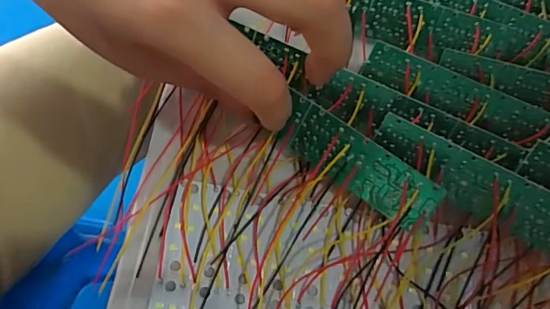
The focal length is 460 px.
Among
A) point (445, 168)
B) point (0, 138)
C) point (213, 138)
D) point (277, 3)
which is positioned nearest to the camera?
point (277, 3)

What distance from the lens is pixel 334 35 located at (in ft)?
0.528

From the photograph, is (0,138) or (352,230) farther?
(0,138)

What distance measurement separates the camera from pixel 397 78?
22.4cm

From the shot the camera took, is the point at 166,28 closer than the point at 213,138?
Yes

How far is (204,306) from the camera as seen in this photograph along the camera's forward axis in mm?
207

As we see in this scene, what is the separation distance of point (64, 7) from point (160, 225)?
0.340ft

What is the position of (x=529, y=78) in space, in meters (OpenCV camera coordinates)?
(0.125, -0.037, 0.223)

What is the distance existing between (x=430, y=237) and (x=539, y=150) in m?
0.061

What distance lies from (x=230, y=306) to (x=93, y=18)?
13.4 centimetres

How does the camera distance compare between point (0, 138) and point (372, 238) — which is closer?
point (372, 238)

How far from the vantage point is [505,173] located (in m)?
0.196

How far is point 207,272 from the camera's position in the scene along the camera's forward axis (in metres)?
0.212

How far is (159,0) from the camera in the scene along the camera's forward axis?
15.2 centimetres

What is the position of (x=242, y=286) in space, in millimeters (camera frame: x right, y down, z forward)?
(-15, 61, 211)

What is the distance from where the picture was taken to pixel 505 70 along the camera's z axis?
0.733 ft

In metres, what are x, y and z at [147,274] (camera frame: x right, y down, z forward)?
(-0.059, 0.056, 0.213)

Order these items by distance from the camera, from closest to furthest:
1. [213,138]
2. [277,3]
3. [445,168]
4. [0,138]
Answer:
1. [277,3]
2. [445,168]
3. [213,138]
4. [0,138]

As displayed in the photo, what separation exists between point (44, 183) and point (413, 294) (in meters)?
0.355

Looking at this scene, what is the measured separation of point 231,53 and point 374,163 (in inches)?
3.30

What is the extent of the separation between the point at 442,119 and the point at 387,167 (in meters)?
0.037

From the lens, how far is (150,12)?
155 mm

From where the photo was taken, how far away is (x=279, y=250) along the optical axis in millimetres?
215
